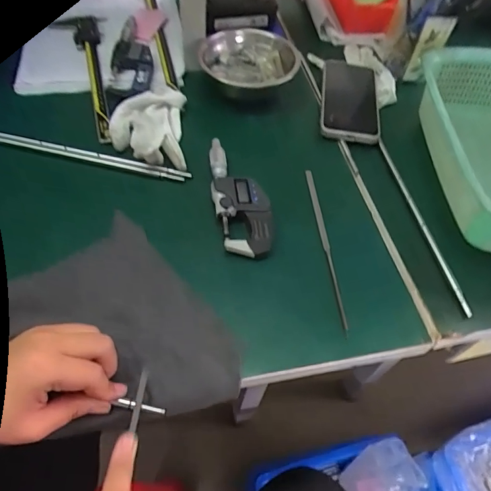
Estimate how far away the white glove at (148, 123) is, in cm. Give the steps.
Endpoints: (158, 88), (158, 164)
Actual size ≈ 8.5 cm
Size in pixels = 164 - 88 = 76 px
Focal length ≈ 420 px
Distance = focal length · actual size / size in pixels = 420 · 8.5 / 76 = 47.0 cm
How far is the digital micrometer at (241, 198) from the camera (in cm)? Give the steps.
Endpoints: (218, 139), (248, 258)
Actual size ≈ 12.7 cm
Size in pixels = √((248 - 218)² + (258 - 139)²) = 123 px
Distance = focal length · actual size / size in pixels = 420 · 12.7 / 123 = 43.4 cm
